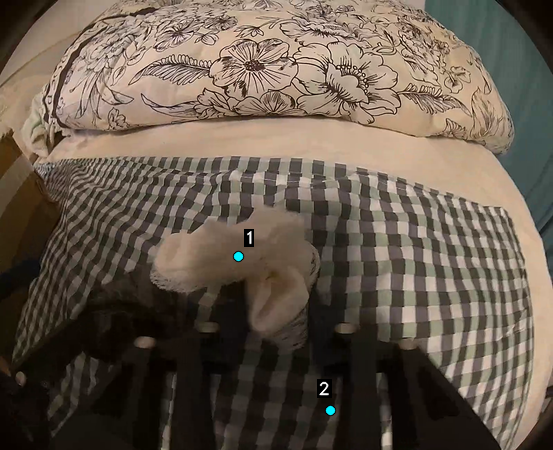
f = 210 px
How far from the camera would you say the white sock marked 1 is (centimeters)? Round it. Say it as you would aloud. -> nine centimetres
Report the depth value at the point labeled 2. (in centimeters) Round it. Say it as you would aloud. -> eight centimetres
